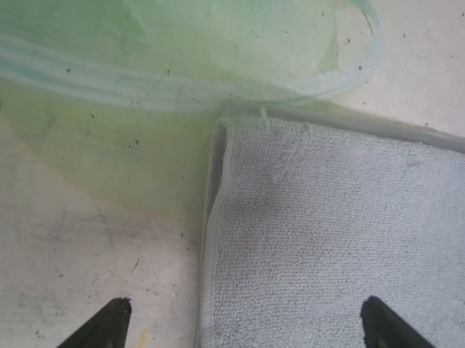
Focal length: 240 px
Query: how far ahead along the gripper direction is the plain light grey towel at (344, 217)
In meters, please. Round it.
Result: In the gripper's forward direction, the gap from the tips to the plain light grey towel at (344, 217) measures 0.06 m.
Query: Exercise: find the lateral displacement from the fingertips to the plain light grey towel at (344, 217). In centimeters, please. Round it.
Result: The sideways correction needed to align the end effector with the plain light grey towel at (344, 217) is 6 cm right.
